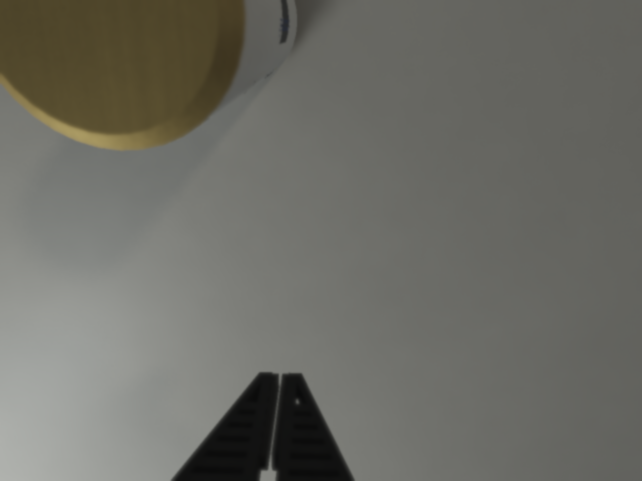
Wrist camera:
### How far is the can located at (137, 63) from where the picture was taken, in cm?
8.7

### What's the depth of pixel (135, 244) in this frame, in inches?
9.9

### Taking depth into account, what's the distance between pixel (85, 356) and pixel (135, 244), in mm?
87

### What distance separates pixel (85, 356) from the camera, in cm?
28.5

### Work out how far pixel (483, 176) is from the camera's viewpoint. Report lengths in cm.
23.1

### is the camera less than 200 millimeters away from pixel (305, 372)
No

